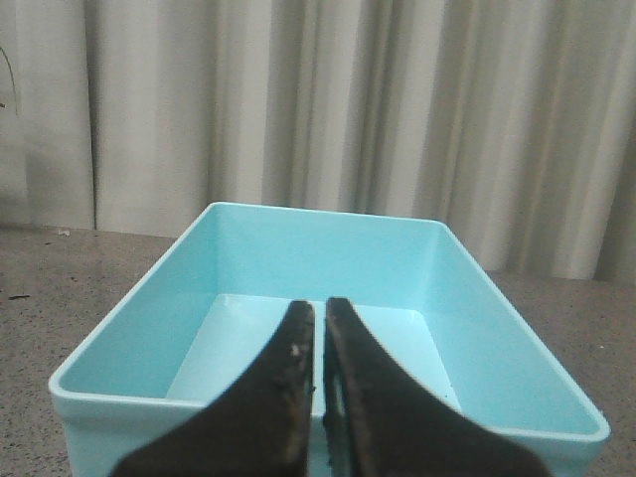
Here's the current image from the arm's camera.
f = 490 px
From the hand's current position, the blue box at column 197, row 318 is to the left.
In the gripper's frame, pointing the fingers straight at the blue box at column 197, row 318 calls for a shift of 10.4 centimetres left and 16.4 centimetres down.
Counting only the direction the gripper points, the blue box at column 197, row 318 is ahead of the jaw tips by 28.3 centimetres.
